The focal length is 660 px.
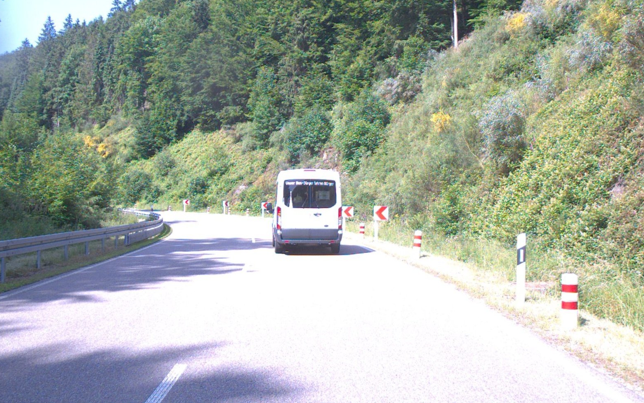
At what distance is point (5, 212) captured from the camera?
24.1 metres

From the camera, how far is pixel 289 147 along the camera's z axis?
71.9 meters

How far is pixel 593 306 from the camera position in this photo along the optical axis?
36.6ft

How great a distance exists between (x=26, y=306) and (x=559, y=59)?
2771 cm

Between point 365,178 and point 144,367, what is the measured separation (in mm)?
41872

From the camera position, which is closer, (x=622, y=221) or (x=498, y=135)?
(x=622, y=221)

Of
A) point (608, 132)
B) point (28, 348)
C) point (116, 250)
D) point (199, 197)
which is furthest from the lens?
point (199, 197)

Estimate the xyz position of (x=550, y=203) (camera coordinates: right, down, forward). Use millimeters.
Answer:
(5910, 49, 17104)

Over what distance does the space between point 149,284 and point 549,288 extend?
747cm

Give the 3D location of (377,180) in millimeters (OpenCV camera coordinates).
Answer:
(3544, -1257, 42371)

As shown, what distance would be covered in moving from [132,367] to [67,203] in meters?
25.3

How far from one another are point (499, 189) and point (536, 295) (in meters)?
12.3

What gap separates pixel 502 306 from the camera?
10005mm

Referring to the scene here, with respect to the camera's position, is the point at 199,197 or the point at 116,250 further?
the point at 199,197

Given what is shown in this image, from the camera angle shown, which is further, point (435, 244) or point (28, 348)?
point (435, 244)

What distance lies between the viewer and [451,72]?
4855 cm

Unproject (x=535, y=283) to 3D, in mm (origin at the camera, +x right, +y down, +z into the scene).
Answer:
(3846, 1399, 11940)

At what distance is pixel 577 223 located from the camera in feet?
50.0

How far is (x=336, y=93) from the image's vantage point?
256ft

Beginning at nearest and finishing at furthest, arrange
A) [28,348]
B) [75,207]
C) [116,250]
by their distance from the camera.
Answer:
[28,348] < [116,250] < [75,207]

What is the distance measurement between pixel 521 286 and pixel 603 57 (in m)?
16.7

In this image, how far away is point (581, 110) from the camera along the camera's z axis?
67.0 ft

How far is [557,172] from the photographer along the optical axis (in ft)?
60.0
